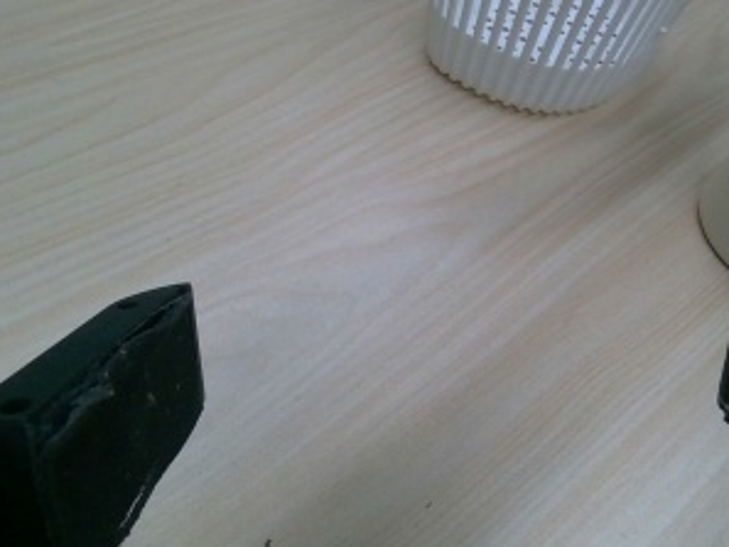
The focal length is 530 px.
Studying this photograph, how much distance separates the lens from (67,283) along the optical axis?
0.194 meters

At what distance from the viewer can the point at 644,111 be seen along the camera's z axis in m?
0.271

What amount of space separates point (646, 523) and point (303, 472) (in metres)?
0.112

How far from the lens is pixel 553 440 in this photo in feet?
0.579

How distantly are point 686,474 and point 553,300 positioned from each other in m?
0.076

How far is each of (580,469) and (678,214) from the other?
13.5 cm

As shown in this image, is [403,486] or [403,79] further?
[403,79]

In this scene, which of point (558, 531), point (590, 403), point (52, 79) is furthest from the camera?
point (52, 79)

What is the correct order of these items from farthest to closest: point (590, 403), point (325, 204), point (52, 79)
point (52, 79) > point (325, 204) > point (590, 403)

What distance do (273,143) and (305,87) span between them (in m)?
0.040

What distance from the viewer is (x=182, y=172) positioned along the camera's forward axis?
22.4cm

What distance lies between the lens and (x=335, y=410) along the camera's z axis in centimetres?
17.7

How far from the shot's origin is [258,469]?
6.54 inches

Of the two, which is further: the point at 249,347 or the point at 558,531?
the point at 249,347

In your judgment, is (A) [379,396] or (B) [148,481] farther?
(A) [379,396]

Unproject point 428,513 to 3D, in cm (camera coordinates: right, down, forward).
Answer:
(2.0, 7.4, 16.2)

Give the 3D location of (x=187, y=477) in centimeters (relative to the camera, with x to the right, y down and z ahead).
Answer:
(-5.2, 6.1, 16.4)

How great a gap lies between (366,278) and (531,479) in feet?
0.300

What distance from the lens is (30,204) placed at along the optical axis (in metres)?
0.210

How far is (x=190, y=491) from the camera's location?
0.531 ft

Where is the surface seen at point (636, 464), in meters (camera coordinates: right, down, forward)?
(0.093, 0.066, 0.174)

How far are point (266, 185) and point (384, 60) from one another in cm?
10.1

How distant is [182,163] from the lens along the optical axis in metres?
0.227
